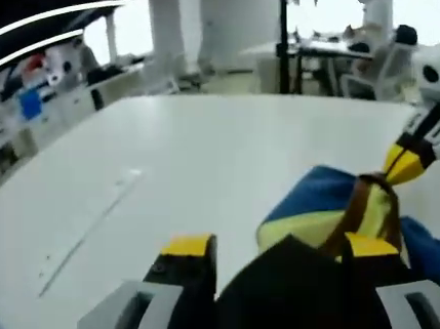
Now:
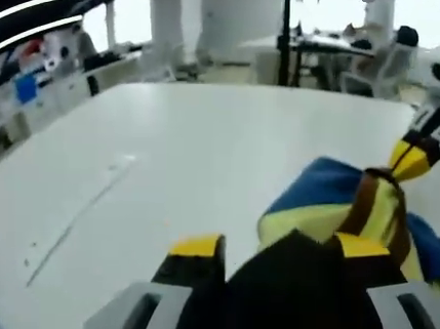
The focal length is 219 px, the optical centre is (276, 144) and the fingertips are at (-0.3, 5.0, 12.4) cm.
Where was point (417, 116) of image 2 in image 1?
[411, 118]
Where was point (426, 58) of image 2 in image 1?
[418, 61]
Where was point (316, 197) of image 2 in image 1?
[312, 204]
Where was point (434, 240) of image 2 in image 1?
[430, 242]
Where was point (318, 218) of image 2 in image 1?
[313, 225]
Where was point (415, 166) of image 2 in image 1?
[409, 169]
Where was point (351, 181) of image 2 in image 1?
[346, 188]
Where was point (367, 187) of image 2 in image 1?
[360, 193]
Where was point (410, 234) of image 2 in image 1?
[402, 238]
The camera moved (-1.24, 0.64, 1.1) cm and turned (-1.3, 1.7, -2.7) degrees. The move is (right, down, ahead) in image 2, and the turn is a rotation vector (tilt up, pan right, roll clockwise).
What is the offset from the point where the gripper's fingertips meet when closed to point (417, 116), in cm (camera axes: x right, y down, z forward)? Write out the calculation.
Match in image 1: (411, 118)
Lens distortion: too large to triangulate
Depth ≈ 22.7 cm
Right of the camera ≈ 17.4 cm
Down from the camera ≈ -3.5 cm
Offset = (right, down, depth) - fingertips = (17.4, -3.5, 22.7) - (-0.3, 5.0, 12.4) = (17.7, -8.5, 10.3) cm
Between the fingers? no
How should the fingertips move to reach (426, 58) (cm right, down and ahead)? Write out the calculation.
Match in image 1: (418, 61)
Lens distortion: too large to triangulate
Depth ≈ 19.0 cm
Right of the camera ≈ 16.9 cm
Down from the camera ≈ -9.7 cm
Offset = (right, down, depth) - fingertips = (16.9, -9.7, 19.0) - (-0.3, 5.0, 12.4) = (17.2, -14.7, 6.6) cm
Between the fingers? no
